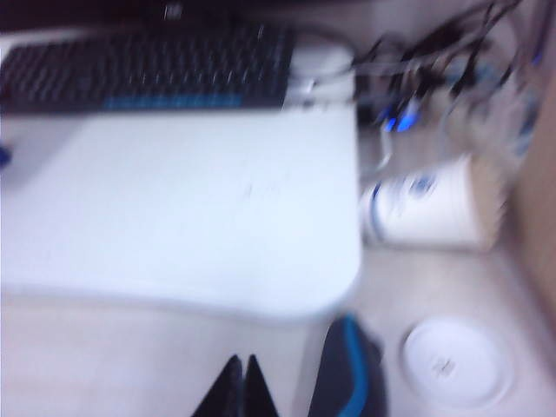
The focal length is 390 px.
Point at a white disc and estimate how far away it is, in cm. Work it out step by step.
Location: (455, 351)
Edges: (402, 365), (511, 360)
Size in pixels = sqrt((511 - 402)**2 + (365 - 360)**2) = 109 px
Physical size ~ 7.6 cm
Depth = focal length * physical size / size in pixels = 390 * 7.6 / 109 = 27.2 cm
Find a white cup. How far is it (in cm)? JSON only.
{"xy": [426, 208], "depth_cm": 30.8}
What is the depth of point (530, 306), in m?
0.310
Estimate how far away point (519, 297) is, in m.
0.317
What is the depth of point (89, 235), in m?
0.348
